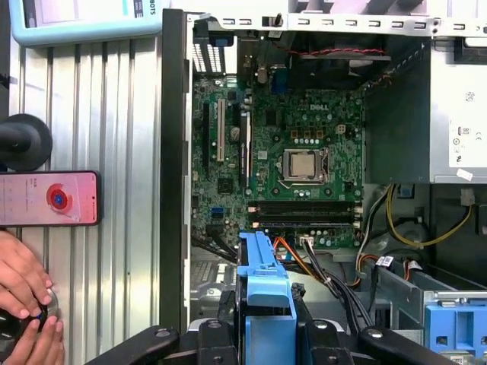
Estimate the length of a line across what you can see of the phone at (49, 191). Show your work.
Physical size ≈ 7.7 cm
Edge pixels: (49, 171), (50, 225)
Apparent size = √((50 - 49)² + (225 - 171)²) = 54 px
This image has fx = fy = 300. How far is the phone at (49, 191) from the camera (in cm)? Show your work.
Distance from the camera = focal length · physical size / apparent size = 300 · 7.7 / 54 = 42.8 cm
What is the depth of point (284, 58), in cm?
36.7
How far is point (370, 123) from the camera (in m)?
0.431
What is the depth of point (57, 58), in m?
0.439
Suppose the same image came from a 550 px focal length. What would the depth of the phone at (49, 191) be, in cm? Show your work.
Distance from the camera = focal length · physical size / apparent size = 550 · 7.7 / 54 = 78.4 cm
